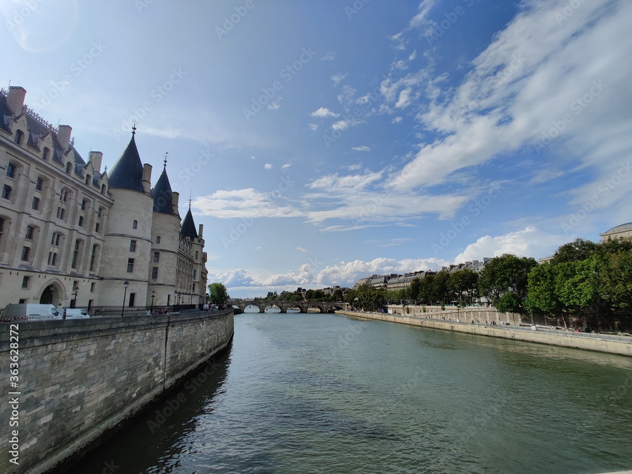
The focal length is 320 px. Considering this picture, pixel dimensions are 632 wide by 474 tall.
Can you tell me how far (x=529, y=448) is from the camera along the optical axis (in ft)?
42.4

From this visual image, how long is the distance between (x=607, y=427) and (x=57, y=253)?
124 ft

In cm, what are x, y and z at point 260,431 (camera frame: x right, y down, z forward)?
(-254, 895, 1477)

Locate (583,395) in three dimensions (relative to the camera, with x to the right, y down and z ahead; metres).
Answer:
(16.40, 9.73, 19.77)

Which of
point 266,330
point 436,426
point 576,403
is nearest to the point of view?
point 436,426

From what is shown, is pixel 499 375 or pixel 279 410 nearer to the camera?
pixel 279 410

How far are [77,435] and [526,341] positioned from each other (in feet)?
160

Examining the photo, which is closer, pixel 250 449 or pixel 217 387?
pixel 250 449

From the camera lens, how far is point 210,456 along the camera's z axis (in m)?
12.5

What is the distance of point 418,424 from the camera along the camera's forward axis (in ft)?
50.5

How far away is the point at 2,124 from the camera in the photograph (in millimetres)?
22109

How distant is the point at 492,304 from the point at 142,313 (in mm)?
61460

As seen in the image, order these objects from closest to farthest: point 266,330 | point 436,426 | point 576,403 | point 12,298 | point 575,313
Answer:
point 436,426
point 576,403
point 12,298
point 575,313
point 266,330

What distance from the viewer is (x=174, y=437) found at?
46.7 ft

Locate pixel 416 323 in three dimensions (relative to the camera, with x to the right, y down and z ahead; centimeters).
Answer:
(2362, 2049, 7588)

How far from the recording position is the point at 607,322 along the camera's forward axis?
137 feet

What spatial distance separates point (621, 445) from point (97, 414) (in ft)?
68.9

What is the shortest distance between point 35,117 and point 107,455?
30.2m

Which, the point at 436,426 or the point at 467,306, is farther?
the point at 467,306

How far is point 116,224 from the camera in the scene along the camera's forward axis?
111ft

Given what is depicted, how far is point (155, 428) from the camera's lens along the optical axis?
15117 mm

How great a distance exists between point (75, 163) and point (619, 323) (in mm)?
63939

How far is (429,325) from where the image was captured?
70.0 metres
